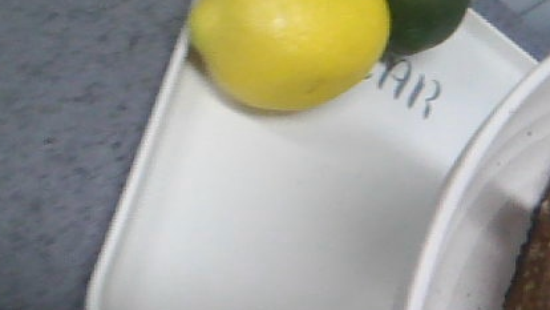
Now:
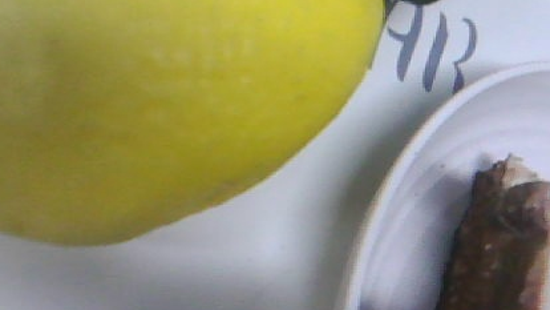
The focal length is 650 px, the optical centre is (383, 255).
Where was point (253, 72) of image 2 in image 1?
[326, 30]
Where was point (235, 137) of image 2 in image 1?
[316, 54]
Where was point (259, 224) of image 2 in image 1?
[311, 137]
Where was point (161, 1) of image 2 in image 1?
out of view
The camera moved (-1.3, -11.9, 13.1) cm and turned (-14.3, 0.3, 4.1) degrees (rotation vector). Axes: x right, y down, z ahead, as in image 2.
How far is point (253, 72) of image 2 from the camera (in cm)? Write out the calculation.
Match in image 1: (326, 30)
Lens distortion: small
Corrected for the turn = (326, 30) rotated by (14.3, -0.3, -4.1) degrees = (290, -168)
Parallax in y = -168 - 72 = -240 px
Pixels from centre = -168 - 255 = -423 px
Depth = (focal length * move down - pixels from centre * move ahead) / parallax = (650 * (-11.9) - (-423) * 13.1) / (-240) = (-7735 - (-5541.3)) / (-240) = -2193.7 / (-240) = 9.1 cm
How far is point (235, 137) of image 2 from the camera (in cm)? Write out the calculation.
Match in image 1: (316, 54)
Lens distortion: small
Corrected for the turn = (316, 54) rotated by (14.3, -0.3, -4.1) degrees = (282, -137)
Parallax in y = -137 - 137 = -274 px
Pixels from centre = -137 - 255 = -392 px
Depth = (focal length * move down - pixels from centre * move ahead) / parallax = (650 * (-11.9) - (-392) * 13.1) / (-274) = (-7735 - (-5135.2)) / (-274) = -2599.8 / (-274) = 9.5 cm
